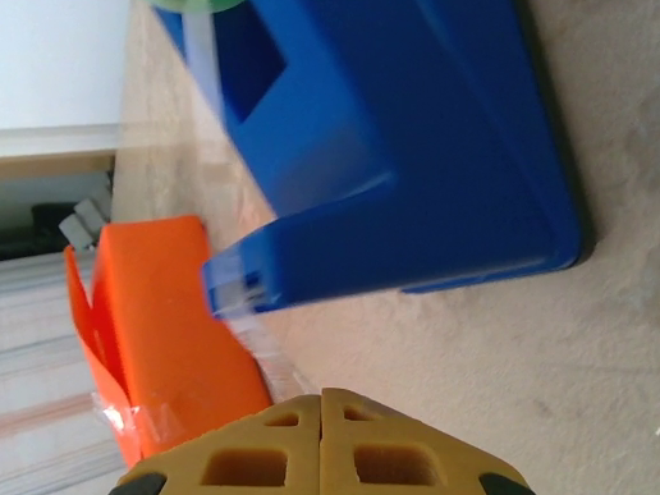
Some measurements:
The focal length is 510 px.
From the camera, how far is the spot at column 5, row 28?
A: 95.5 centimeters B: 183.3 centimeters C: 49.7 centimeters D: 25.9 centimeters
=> C
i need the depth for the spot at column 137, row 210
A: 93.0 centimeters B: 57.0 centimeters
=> B
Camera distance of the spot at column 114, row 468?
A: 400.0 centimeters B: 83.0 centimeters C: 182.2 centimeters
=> B
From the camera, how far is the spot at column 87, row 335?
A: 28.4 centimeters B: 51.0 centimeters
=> A
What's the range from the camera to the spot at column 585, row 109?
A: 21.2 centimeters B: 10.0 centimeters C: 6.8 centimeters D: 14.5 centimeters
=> B
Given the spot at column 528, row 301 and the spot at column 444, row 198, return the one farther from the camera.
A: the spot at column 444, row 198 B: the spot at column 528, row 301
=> B
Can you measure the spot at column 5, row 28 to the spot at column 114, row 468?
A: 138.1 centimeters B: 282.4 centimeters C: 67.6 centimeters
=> C
